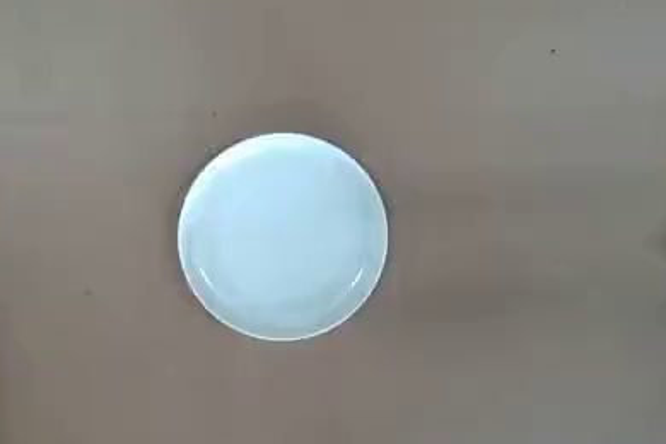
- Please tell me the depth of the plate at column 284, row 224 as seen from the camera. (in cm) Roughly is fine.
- 59 cm
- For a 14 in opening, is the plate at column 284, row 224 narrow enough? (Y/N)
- Y
